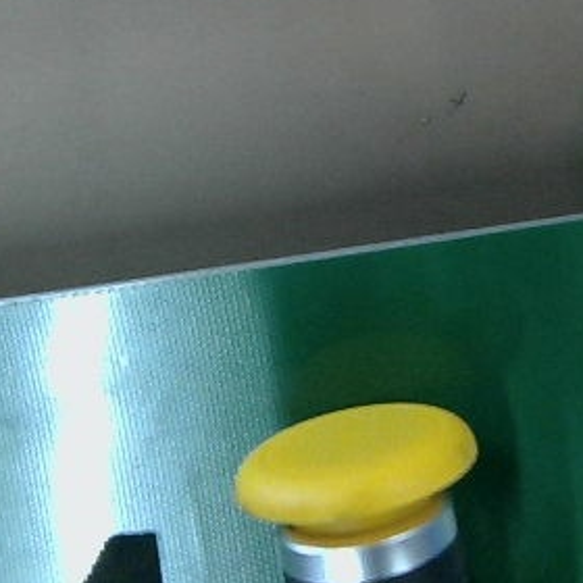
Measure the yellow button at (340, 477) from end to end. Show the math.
Actual span ≈ 4.1 cm
Endpoints: (238, 498), (475, 451)
Span in the image = √((475 − 238)² + (498 − 451)²) = 242 px
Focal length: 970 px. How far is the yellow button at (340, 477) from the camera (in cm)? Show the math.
Depth = focal length × actual span ÷ span in the image = 970 × 4.1 ÷ 242 = 16.4 cm
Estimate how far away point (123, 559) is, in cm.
13.5
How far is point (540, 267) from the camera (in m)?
0.17
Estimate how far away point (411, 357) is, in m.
0.18
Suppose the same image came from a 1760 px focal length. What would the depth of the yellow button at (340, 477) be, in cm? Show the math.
Depth = focal length × actual span ÷ span in the image = 1760 × 4.1 ÷ 242 = 29.8 cm
